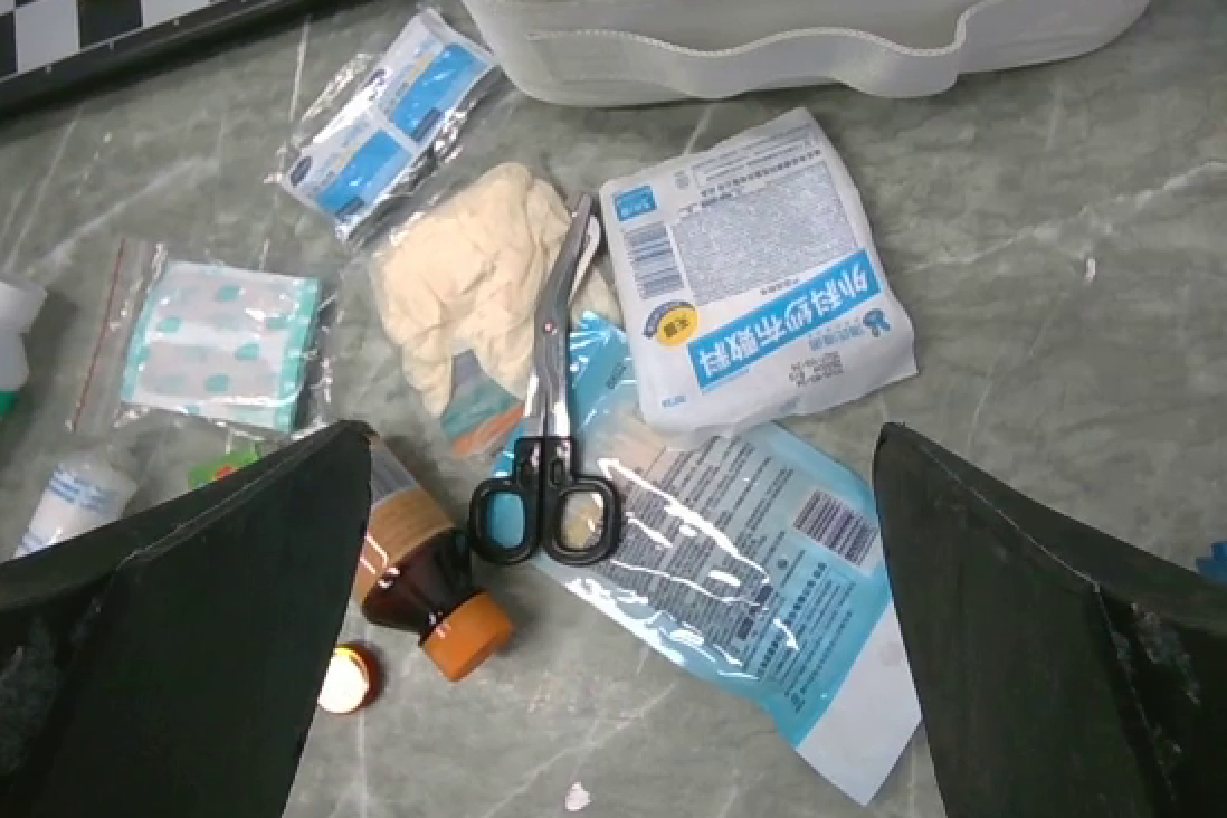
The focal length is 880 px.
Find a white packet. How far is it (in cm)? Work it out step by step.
Location: (758, 276)
Edges: (693, 155), (794, 414)
Apparent size = √((794 − 693)² + (414 − 155)²) = 278 px
Physical size ≈ 10.4 cm
Distance from the camera = focal length × physical size / apparent size = 880 × 10.4 / 278 = 32.9 cm
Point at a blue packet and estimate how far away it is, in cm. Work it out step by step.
Location: (781, 573)
Edges: (657, 651), (808, 446)
Apparent size = √((808 − 657)² + (651 − 446)²) = 255 px
Physical size ≈ 9.0 cm
Distance from the camera = focal length × physical size / apparent size = 880 × 9.0 / 255 = 31.1 cm
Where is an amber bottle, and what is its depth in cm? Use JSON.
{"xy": [416, 588], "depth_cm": 30.9}
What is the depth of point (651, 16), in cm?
27.2
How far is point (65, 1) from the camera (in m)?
0.416
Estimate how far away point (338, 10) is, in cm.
40.3
